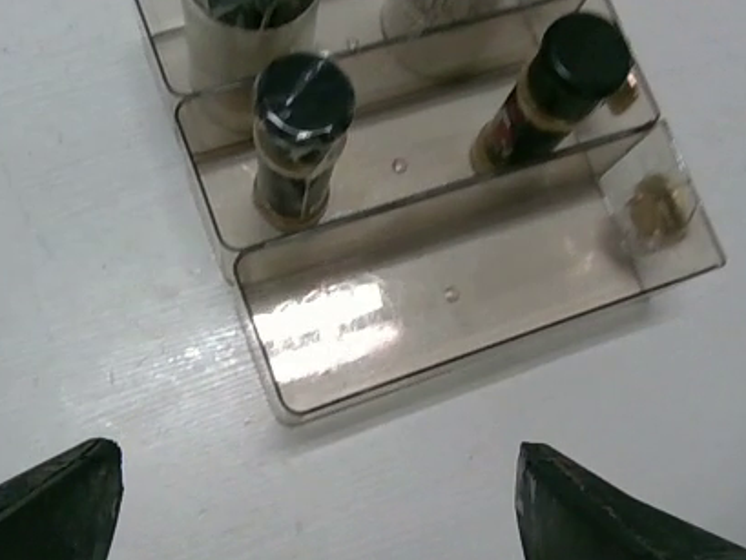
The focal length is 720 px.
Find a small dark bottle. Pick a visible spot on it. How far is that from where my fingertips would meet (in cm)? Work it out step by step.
Where the fingertips would meet: at (314, 458), depth ≈ 14.9 cm
Small dark bottle: at (582, 64), depth ≈ 30.5 cm
Forward = object depth - fingertip depth = 30.5 - 14.9 = 15.6 cm
Right of the fingertips ≈ 10.9 cm
Down from the fingertips ≈ -15.1 cm
Straight-line distance = sqrt(forward^2 + right^2 + down^2) = sqrt(15.6^2 + 10.9^2 + (-15.1)^2) = 24.3 cm
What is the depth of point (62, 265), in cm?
37.0
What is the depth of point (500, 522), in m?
0.38
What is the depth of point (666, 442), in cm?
39.7
